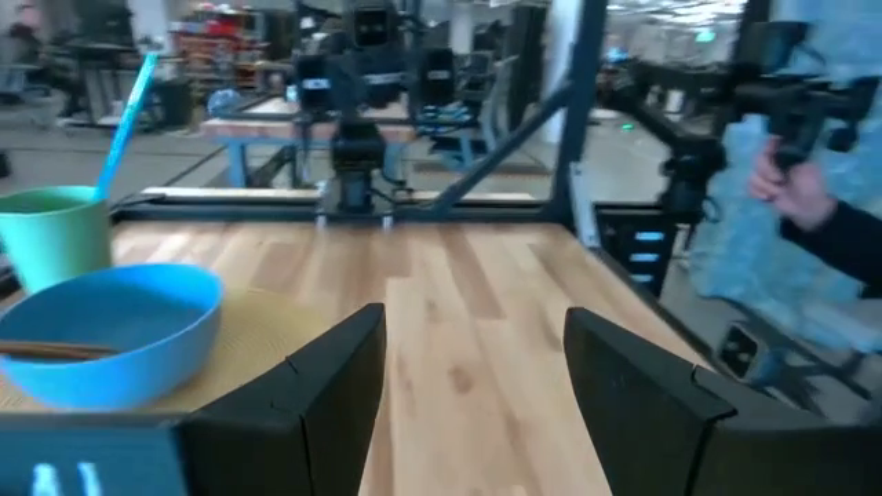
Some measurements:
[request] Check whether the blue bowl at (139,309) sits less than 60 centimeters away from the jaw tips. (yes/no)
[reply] Yes.
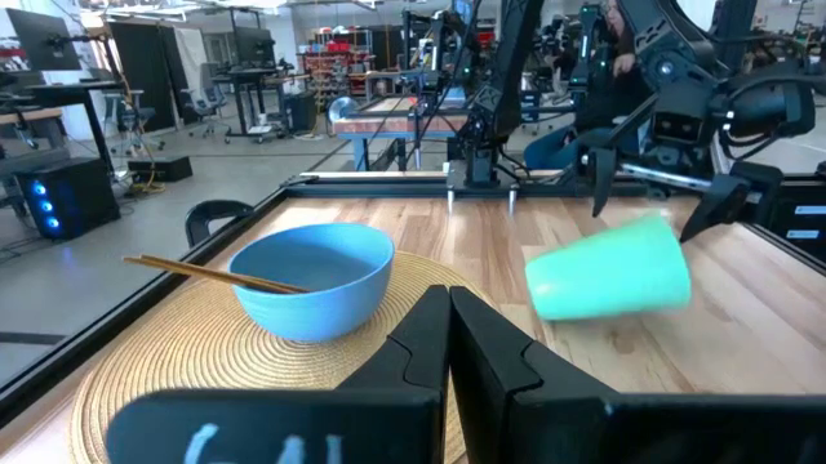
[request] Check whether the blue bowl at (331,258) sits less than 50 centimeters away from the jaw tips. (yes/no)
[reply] Yes.
